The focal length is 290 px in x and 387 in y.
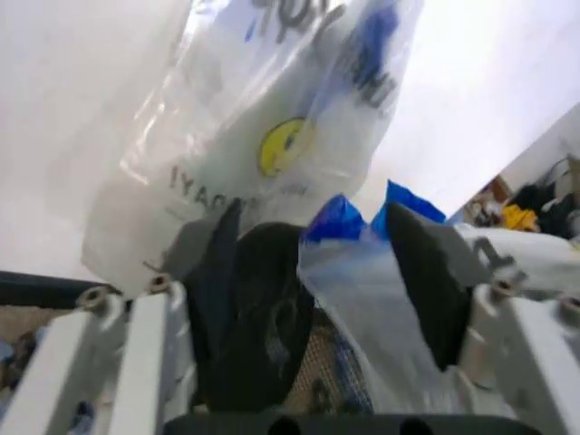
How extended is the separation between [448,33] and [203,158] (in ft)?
1.00

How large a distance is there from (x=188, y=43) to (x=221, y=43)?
0.093ft

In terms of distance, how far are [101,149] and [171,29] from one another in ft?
0.40

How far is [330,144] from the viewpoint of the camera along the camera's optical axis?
1.192 feet

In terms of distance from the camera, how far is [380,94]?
0.34 meters

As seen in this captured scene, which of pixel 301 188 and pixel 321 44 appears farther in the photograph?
pixel 301 188

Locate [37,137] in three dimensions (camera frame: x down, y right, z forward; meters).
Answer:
(-0.057, -0.231, 0.268)

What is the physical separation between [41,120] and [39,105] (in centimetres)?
1.2

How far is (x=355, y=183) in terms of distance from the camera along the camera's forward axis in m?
0.43

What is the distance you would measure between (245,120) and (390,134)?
10.12 inches

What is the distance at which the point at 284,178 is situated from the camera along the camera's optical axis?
345mm

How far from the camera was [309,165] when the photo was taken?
374 millimetres

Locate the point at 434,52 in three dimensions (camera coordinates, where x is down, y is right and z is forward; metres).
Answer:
(-0.151, 0.177, 0.351)

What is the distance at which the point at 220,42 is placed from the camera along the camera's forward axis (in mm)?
234

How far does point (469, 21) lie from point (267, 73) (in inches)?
10.61

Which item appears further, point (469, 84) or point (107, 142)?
point (469, 84)

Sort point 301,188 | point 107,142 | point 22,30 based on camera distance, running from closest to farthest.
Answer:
point 22,30
point 107,142
point 301,188

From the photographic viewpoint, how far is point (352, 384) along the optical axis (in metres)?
0.71

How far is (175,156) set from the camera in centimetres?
23.6

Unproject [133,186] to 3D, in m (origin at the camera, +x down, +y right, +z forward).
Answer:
(-0.020, -0.127, 0.242)

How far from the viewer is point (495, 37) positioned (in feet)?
1.21

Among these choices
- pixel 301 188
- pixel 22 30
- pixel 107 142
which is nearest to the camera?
pixel 22 30
